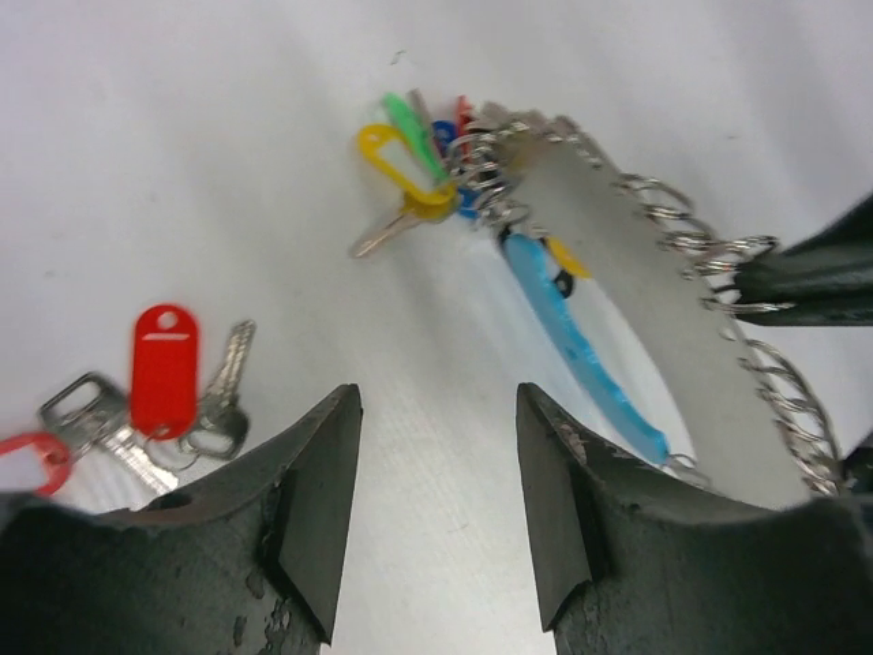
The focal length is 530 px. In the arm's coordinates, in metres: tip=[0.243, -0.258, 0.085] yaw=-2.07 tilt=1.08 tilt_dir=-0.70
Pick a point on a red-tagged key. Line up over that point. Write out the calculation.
Red-tagged key: pixel (165, 333)
Spot straight below the gripper: (374, 402)
Error right in the picture ≈ -0.078 m
Error up in the picture ≈ 0.025 m
Picture right, in the arm's axes = (cos(yaw), sin(yaw)) = (cos(-2.07), sin(-2.07)) = (-0.479, -0.878)
Picture up, in the arm's axes = (-sin(yaw), cos(yaw)) = (0.878, -0.479)
Move = error right * picture right + error up * picture up = -0.078 * (-0.479, -0.878) + 0.025 * (0.878, -0.479) = (0.059, 0.057) m
Target = tip + move = (0.243, -0.258) + (0.059, 0.057) = (0.302, -0.201) m
Length of the move = sqrt(0.059^2 + 0.057^2) = 0.082 m
Lined up to begin with (within 0.02 m)? 0.082 >= 0.02, so no
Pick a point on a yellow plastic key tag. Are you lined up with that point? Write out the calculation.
Yellow plastic key tag: pixel (379, 143)
Spot straight below the gripper: (374, 402)
Error right in the picture ≈ 0.000 m
Error up in the picture ≈ 0.112 m
Picture right, in the arm's axes = (cos(yaw), sin(yaw)) = (cos(-2.07), sin(-2.07)) = (-0.479, -0.878)
Picture up, in the arm's axes = (-sin(yaw), cos(yaw)) = (0.878, -0.479)
Move = error right * picture right + error up * picture up = 0.000 * (-0.479, -0.878) + 0.112 * (0.878, -0.479) = (0.098, -0.054) m
Target = tip + move = (0.243, -0.258) + (0.098, -0.054) = (0.341, -0.312) m
Length of the move = sqrt(0.098^2 + (-0.054)^2) = 0.112 m
Lined up (within 0.02 m)? 0.112 >= 0.02, so no
